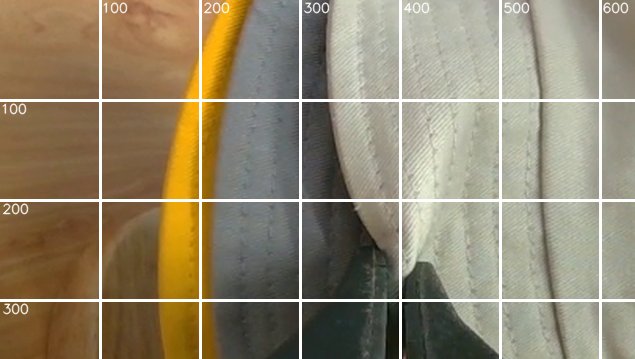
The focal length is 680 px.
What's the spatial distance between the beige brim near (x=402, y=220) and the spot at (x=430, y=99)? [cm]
3 cm
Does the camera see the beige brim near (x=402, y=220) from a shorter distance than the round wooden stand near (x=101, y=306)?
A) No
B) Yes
B
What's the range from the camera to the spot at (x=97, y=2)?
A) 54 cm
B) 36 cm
B
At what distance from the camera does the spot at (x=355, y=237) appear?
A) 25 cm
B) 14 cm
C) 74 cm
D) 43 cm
B
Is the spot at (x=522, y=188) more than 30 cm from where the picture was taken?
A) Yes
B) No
B
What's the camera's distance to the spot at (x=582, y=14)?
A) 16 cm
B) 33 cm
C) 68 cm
A
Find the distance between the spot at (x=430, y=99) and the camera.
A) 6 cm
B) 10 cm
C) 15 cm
C
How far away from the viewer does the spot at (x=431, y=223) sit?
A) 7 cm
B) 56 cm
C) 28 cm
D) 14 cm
D
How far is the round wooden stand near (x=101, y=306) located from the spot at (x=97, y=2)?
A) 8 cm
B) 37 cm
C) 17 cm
C
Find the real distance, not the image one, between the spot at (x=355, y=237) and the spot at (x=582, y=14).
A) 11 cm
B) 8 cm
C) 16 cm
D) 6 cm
B
